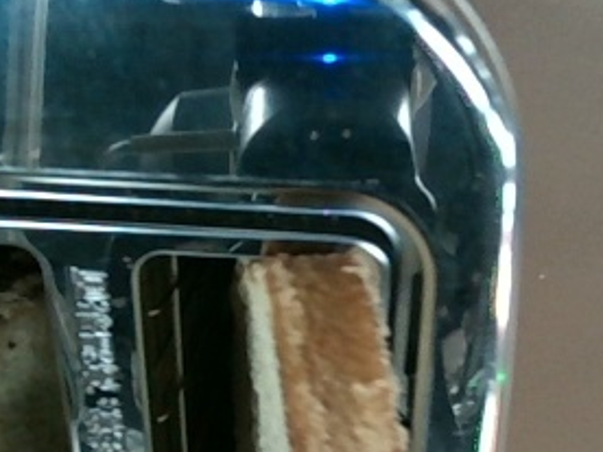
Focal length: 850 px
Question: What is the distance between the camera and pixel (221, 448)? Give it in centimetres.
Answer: 19.1 cm

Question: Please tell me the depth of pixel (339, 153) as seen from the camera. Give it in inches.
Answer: 5.4 in

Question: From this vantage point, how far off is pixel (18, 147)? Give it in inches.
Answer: 5.6 in

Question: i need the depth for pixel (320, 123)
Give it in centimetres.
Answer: 13.6 cm

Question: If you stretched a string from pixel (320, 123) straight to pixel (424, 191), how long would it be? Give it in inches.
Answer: 0.8 in

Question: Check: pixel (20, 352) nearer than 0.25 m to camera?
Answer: yes

